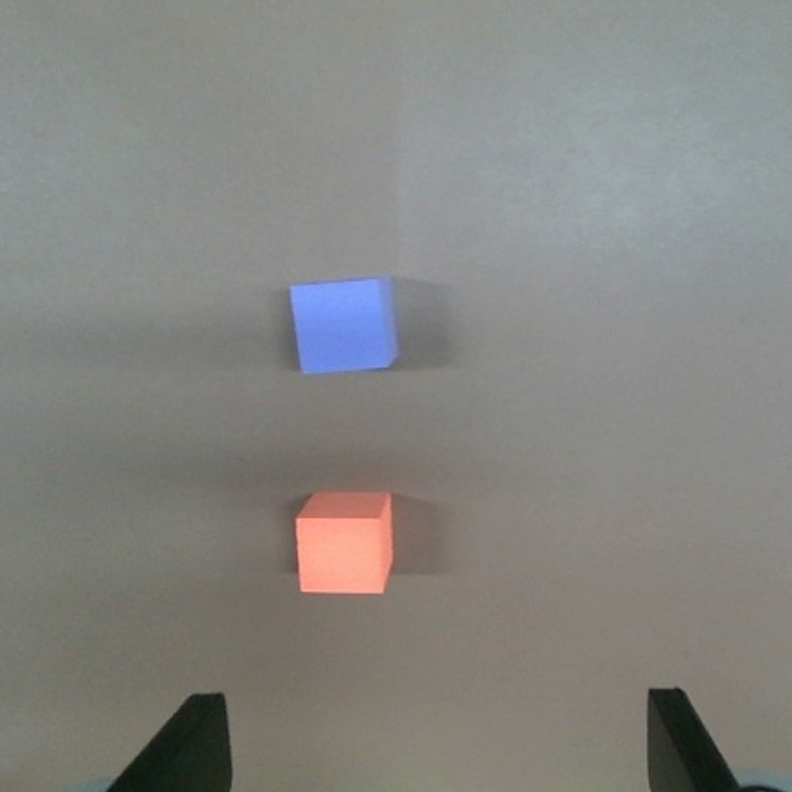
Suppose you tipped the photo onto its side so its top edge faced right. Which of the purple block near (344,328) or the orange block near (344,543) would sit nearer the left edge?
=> the orange block
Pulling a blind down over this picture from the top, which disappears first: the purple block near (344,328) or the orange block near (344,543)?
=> the purple block
